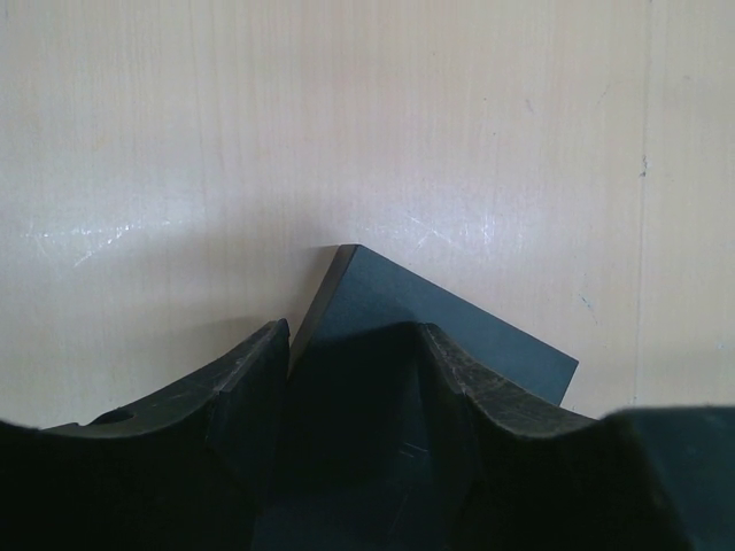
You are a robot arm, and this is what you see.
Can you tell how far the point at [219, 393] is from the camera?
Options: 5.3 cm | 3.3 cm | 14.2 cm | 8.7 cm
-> 8.7 cm
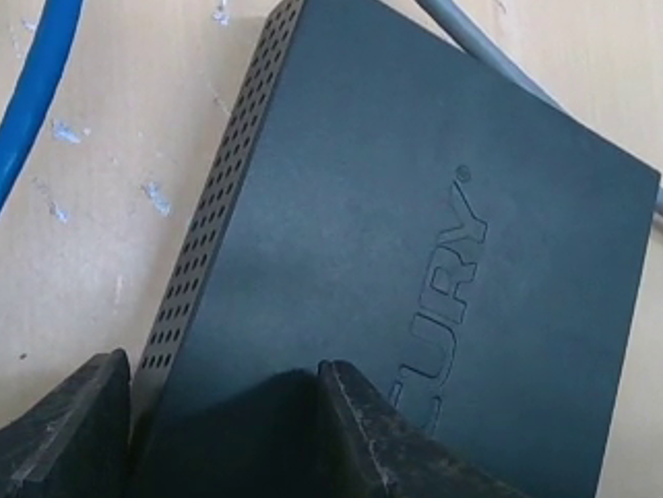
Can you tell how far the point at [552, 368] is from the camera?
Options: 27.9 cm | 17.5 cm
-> 17.5 cm
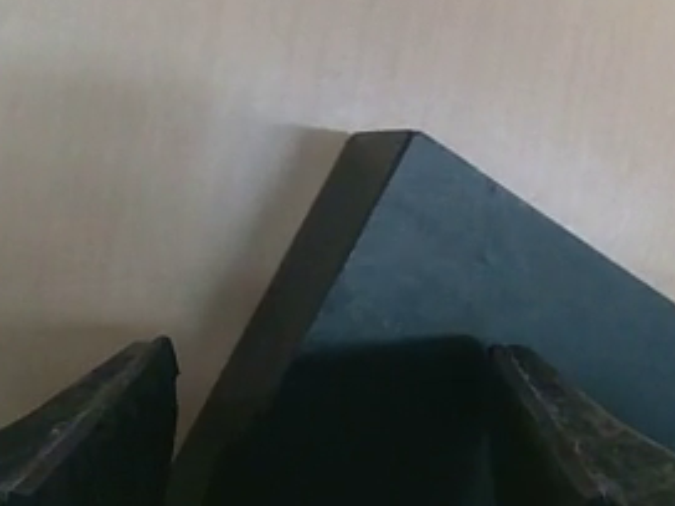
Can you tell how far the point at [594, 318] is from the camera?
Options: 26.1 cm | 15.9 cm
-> 15.9 cm
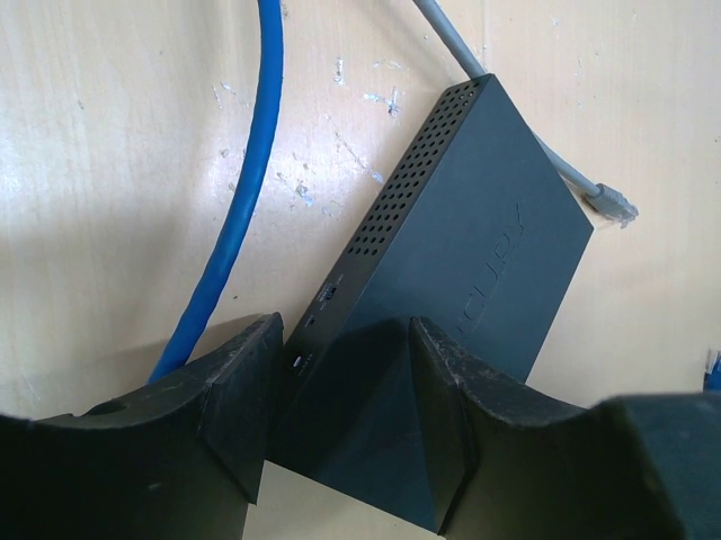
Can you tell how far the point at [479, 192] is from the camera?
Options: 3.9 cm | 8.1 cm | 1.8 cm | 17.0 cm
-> 17.0 cm
